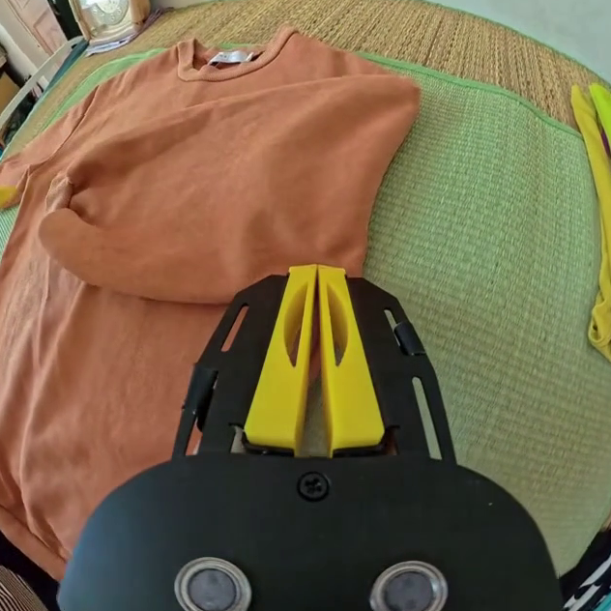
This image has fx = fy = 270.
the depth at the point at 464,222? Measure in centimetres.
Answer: around 21.8 centimetres
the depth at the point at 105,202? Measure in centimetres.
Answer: around 29.4 centimetres
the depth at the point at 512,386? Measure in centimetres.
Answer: around 18.7 centimetres
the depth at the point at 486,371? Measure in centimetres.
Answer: around 19.3 centimetres
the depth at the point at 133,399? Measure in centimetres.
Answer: around 24.2 centimetres
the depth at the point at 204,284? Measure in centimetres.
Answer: around 24.9 centimetres
